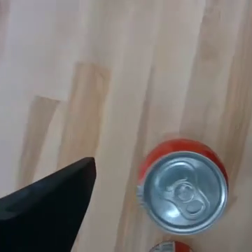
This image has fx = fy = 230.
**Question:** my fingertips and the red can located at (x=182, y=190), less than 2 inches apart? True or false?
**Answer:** true

